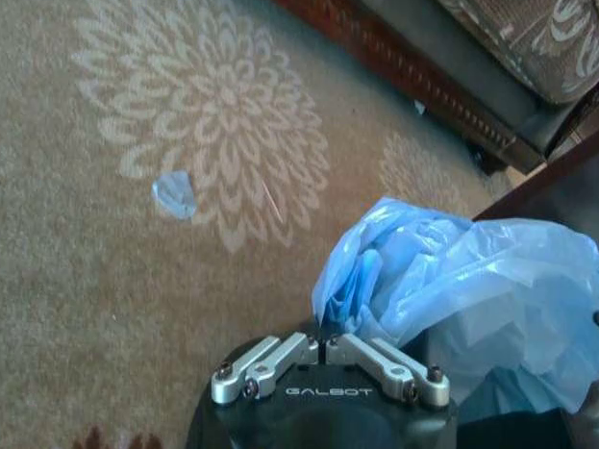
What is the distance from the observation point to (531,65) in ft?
2.358

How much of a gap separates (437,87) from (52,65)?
2.704 feet

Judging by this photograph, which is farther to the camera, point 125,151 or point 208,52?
point 208,52

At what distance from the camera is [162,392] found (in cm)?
33.0

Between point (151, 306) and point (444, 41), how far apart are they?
0.764 meters

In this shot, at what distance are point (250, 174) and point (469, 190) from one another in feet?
2.784

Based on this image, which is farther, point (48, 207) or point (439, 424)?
point (48, 207)

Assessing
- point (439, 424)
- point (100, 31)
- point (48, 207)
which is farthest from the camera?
point (100, 31)

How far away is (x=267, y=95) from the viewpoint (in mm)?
612

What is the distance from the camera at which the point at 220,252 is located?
0.430 meters

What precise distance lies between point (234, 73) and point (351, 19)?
0.268 m

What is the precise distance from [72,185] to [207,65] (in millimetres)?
277

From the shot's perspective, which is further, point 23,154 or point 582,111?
point 582,111

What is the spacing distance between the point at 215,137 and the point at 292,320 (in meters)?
0.247

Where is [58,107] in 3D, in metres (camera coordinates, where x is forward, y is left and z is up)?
(0.378, 0.290, 0.106)

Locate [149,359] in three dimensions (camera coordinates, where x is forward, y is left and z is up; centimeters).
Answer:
(33.5, 16.0, -10.8)

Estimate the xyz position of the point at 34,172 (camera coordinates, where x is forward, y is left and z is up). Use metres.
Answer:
(0.339, 0.286, 0.042)

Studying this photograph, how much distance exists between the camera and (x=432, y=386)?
0.117 m

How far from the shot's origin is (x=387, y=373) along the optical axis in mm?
122

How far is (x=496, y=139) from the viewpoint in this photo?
1037mm

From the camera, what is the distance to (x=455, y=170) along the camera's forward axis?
103.9 centimetres

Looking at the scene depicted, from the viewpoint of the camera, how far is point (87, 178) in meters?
0.368

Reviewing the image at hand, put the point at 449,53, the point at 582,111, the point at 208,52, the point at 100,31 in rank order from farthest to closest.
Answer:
the point at 582,111, the point at 449,53, the point at 208,52, the point at 100,31
